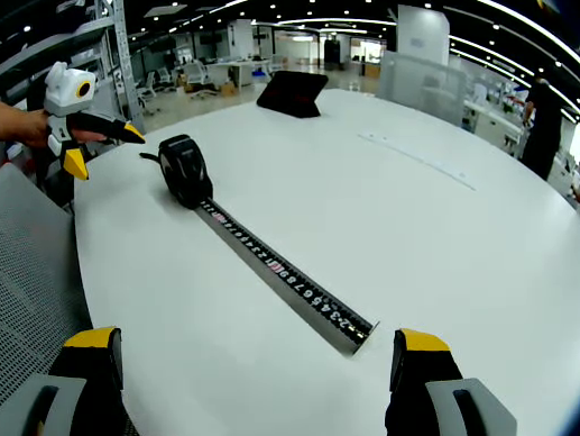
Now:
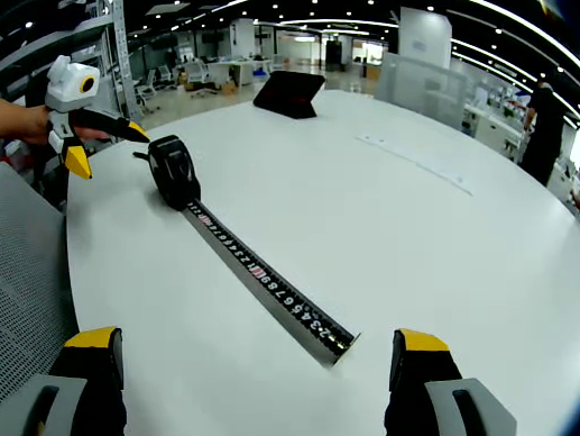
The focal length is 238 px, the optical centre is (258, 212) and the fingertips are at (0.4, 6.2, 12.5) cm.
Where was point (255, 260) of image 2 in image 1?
[272, 255]
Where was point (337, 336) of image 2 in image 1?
[356, 326]
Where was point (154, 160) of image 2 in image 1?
[165, 159]
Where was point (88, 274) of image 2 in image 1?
[96, 275]
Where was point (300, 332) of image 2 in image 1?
[320, 323]
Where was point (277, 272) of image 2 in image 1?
[295, 266]
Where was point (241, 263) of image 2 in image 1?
[259, 259]
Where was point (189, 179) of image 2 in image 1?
[201, 177]
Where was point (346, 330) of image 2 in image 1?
[365, 320]
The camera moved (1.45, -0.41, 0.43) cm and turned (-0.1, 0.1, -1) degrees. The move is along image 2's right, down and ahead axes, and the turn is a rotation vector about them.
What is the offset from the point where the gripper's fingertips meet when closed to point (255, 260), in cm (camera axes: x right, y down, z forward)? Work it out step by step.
Match in image 1: (272, 255)
Lens distortion: small
Without the rotation = (272, 255) rotated by (0.1, -0.1, 1) degrees = (271, 255)
Shift in x = 271 - 255 = 16 px
Pixels from centre = 271 - 258 = 13 px
Depth = (focal length × move right - pixels from centre × move ahead) / shift = (238 × 1.45 - 13 × 0.43) / 16 = (345.1 - 5.59) / 16 = 339.51 / 16 = 21.2 cm
Right of the camera = (x - centre x) × depth / focal length = (255 - 258) × 21.2 / 238 = -0.3 cm
Down from the camera = (y - centre y) × depth / focal length = (260 - 212) × 21.2 / 238 = 4.3 cm
Offset = (right, down, depth) - fingertips = (-0.3, 4.3, 21.2) - (0.4, 6.2, 12.5) = (-0.7, -1.9, 8.7) cm
Would the fingertips close on that exact spot? no
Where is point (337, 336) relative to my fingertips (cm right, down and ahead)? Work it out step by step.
Match in image 1: (356, 326)
Lens distortion: too large to triangulate
Estimated depth ≈ 15.1 cm
Right of the camera ≈ 5.8 cm
Down from the camera ≈ 9.1 cm
Offset = (right, down, depth) - fingertips = (5.8, 9.1, 15.1) - (0.4, 6.2, 12.5) = (5.4, 2.9, 2.6) cm
Would the fingertips close on that exact spot? no
